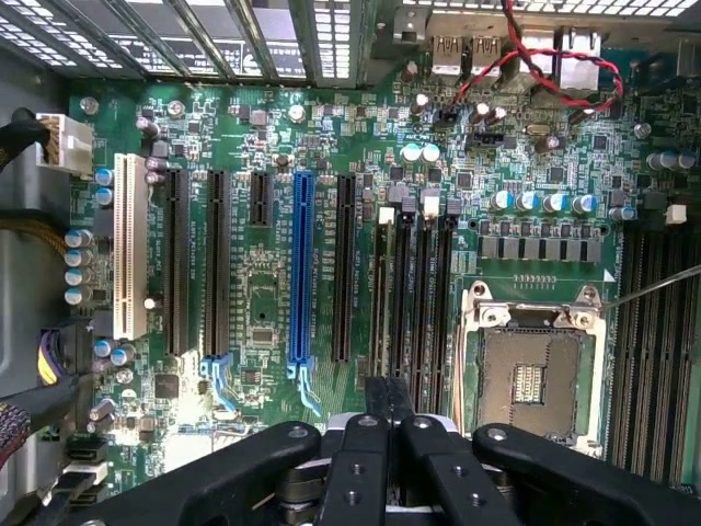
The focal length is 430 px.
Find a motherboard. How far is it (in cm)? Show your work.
Position in the image: (288, 246)
Endpoints: (69, 289), (624, 252)
Apparent size = sqrt((624 - 69)**2 + (289 - 252)**2) = 556 px
Physical size ~ 27.1 cm
Distance from the camera = focal length * physical size / apparent size = 430 * 27.1 / 556 = 21.0 cm
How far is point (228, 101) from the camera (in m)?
0.206
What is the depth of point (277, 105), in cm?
20.7
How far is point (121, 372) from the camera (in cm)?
21.1
